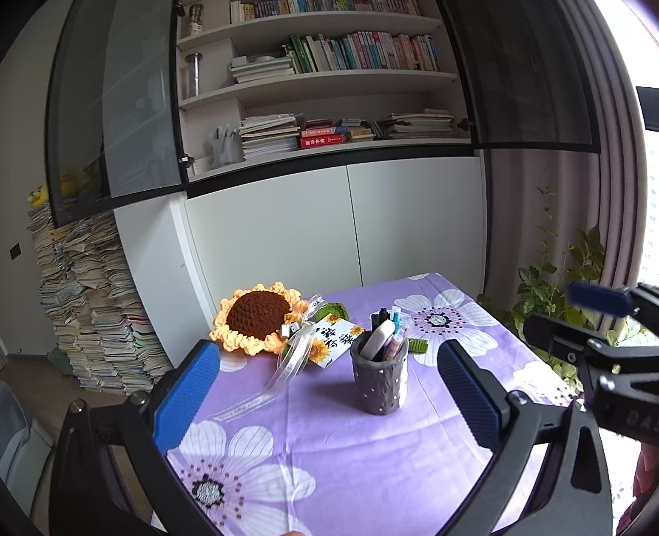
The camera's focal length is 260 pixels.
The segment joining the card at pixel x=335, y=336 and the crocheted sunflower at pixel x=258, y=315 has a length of 14.6 cm.
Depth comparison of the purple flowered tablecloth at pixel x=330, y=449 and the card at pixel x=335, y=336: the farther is the card.
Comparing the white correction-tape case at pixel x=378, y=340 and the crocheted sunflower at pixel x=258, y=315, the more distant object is the crocheted sunflower.
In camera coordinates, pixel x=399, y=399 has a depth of 29.7 cm.
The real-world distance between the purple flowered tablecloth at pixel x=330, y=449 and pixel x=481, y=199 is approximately 94.2 cm.
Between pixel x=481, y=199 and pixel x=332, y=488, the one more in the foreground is pixel x=332, y=488.
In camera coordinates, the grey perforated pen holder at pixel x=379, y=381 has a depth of 27.5 cm.
